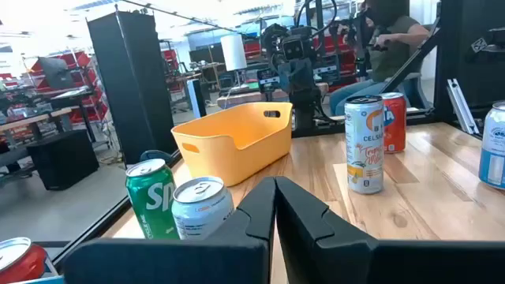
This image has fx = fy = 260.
what's the side-to-side gap from the fingers to the green can at pixel (150, 180)
Answer in cm. Reply in plain English.
Answer: I need to move sideways to line up with the green can at pixel (150, 180), and the move is 15.0 cm left.
Would a move to the left bring the gripper in line with the silver soda can at pixel (202, 206)?
Answer: Yes
How far in front of the tool tip does the green can at pixel (150, 180) sit along the gripper's pointing direction, ignoring sideways offset? Answer in cm. Reply in plain English.
Answer: To be level with the green can at pixel (150, 180), the gripper must still advance 20.8 cm.
